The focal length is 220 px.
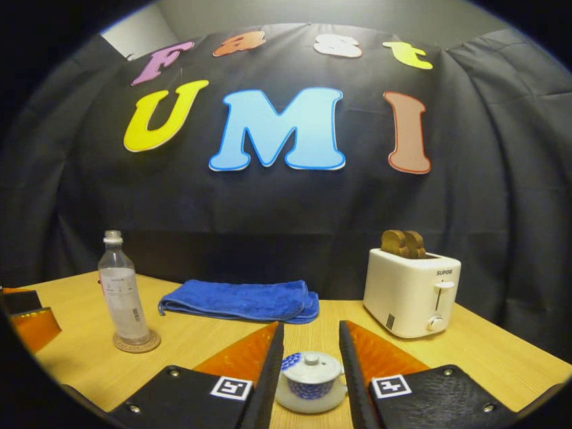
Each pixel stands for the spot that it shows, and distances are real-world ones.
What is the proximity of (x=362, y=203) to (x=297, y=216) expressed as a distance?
0.17 meters

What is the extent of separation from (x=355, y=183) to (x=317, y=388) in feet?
1.65

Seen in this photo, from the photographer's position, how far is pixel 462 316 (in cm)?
31.6

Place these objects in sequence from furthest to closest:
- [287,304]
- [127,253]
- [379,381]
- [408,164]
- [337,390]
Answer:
[127,253] > [408,164] > [287,304] > [337,390] > [379,381]

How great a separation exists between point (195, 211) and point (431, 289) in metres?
0.57

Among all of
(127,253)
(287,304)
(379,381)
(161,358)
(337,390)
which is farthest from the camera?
(127,253)

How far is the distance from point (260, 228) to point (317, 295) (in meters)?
0.24

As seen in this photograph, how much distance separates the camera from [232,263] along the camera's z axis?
0.55 metres

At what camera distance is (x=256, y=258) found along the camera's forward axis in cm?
54.5

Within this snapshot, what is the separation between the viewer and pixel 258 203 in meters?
0.54

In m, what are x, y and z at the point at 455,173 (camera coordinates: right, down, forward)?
(0.517, -0.159, 0.514)

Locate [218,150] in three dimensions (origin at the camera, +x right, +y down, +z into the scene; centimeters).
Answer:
(-18.6, -19.9, 55.3)

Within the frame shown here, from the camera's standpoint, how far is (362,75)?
1.814 feet

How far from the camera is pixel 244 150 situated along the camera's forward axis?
1.805ft

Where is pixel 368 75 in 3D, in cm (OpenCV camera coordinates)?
(25.4, -54.1, 55.2)

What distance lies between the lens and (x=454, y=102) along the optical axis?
0.52 meters

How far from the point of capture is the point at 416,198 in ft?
1.71

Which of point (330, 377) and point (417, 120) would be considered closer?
point (330, 377)

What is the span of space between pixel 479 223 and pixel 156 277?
1032 mm

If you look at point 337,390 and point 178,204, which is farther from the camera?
point 178,204

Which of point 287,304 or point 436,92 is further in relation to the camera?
point 436,92

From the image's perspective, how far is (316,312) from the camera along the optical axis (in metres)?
0.42

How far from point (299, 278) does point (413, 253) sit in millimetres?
294
